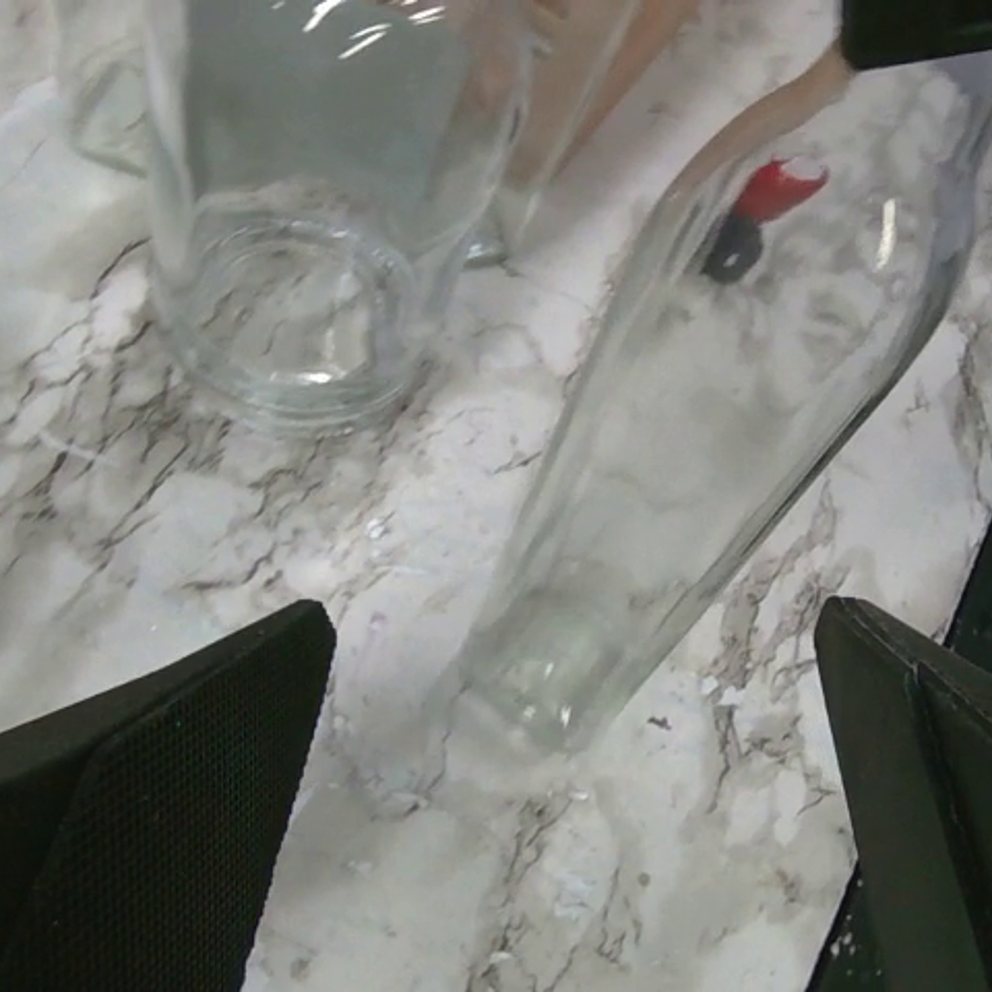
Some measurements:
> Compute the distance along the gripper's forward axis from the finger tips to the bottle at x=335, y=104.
125 millimetres
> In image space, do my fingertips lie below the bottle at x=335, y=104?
yes
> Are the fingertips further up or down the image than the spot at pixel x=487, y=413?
down
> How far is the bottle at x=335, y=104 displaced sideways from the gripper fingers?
57 millimetres to the left
